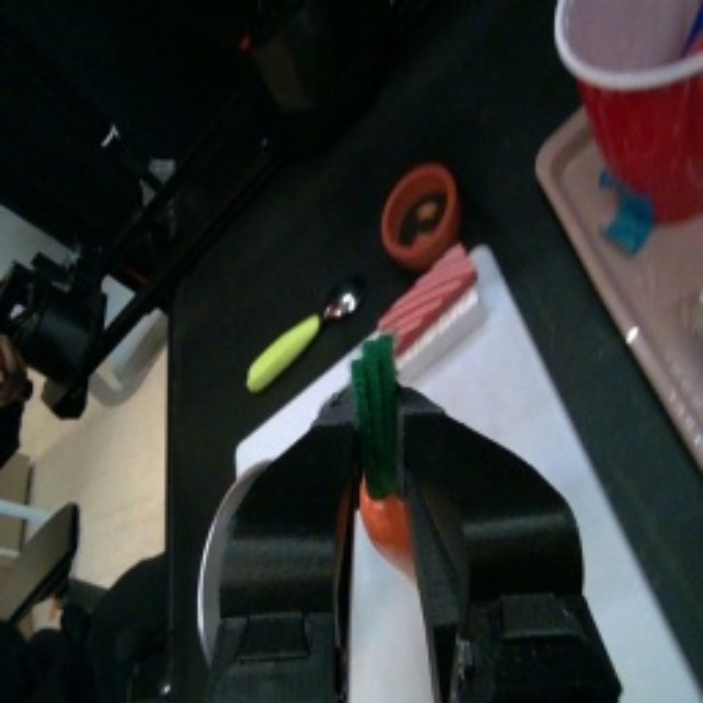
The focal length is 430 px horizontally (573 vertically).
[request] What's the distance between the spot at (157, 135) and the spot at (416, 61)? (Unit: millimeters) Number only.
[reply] 447
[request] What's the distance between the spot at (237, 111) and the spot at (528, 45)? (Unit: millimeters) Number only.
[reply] 435
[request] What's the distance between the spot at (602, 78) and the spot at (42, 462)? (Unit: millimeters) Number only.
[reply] 2324
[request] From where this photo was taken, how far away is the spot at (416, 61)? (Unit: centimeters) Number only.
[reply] 45.9
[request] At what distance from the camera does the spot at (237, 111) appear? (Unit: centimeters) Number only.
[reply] 65.1
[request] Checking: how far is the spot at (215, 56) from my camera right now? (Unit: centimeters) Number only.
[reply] 65.0
